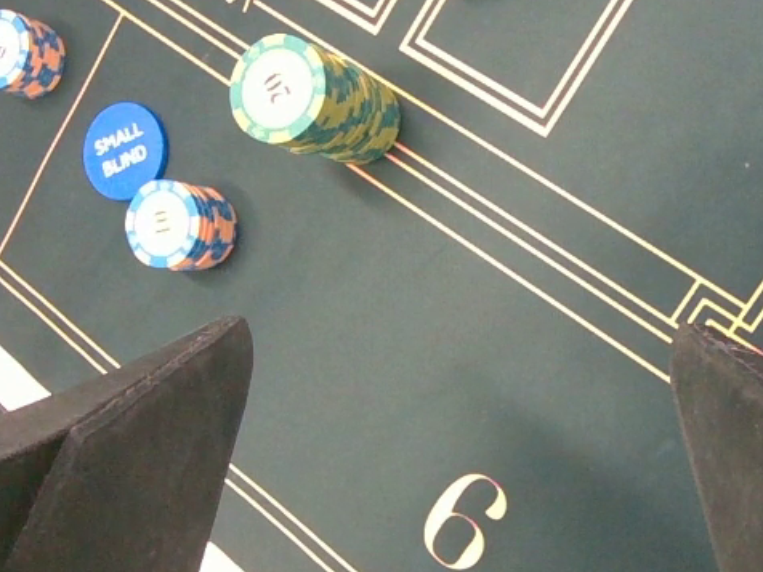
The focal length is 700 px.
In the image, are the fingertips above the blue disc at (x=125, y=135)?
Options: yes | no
no
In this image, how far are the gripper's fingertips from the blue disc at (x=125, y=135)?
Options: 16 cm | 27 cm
27 cm
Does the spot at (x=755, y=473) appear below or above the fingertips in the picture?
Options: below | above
below
